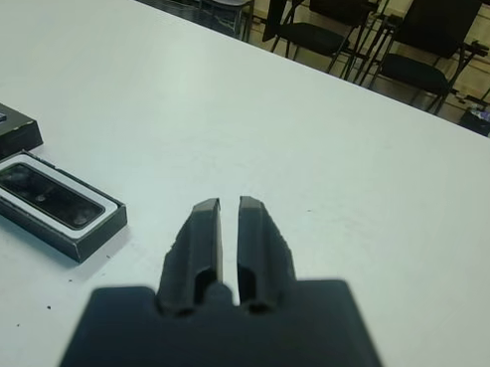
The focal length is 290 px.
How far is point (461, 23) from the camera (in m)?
1.798
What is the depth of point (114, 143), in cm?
30.7
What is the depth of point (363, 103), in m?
0.510
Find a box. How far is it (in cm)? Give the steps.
Pixel: (69, 214)
Edge pixels: (29, 231), (64, 172)
Span in pixels = sqrt((64 - 29)^2 + (231 - 172)^2) = 69 px
Physical span: about 5.1 cm
Distance = focal length * physical span / span in pixels = 290 * 5.1 / 69 = 21.4 cm
